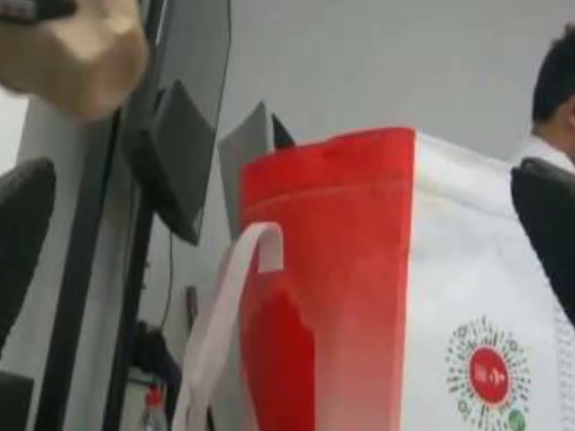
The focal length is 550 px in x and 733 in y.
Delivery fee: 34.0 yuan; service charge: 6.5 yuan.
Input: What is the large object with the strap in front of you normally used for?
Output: It is normally used for carrying things such as food or shopping.
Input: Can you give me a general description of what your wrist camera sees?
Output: The view is tilted and shows a large red and white item with a pale strap standing in front of a plain grey wall. Dark monitor-like panels are behind it, and part of a person with dark hair is visible at the right edge. Dark gripper fingers frame the left and right sides.
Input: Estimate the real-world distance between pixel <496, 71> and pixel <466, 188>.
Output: It's about 299.1 centimeters.
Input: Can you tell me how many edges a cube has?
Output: Twelve edges
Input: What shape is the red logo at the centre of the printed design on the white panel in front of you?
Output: Circle
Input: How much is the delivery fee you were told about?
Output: 34.0 yuan
